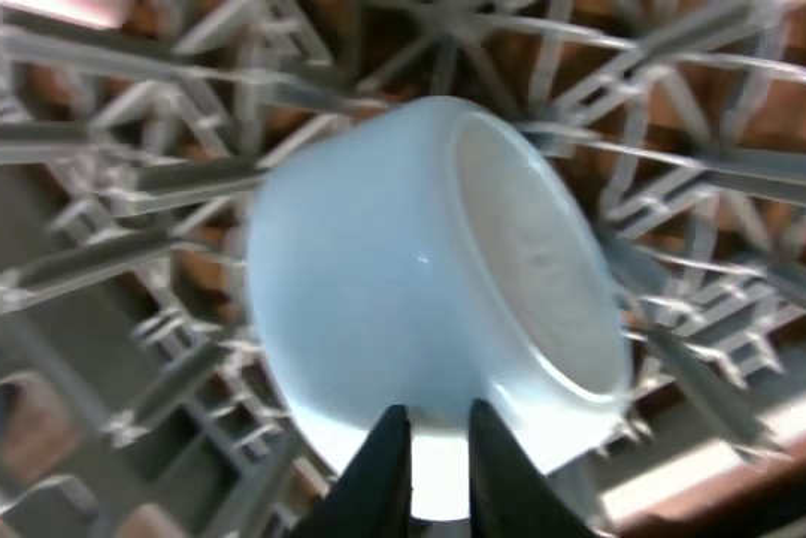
[INFO] Up/down to aim the fingers at the white bowl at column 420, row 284 (camera frame): up
[INFO] the white bowl z-depth (centimetres): 9.6
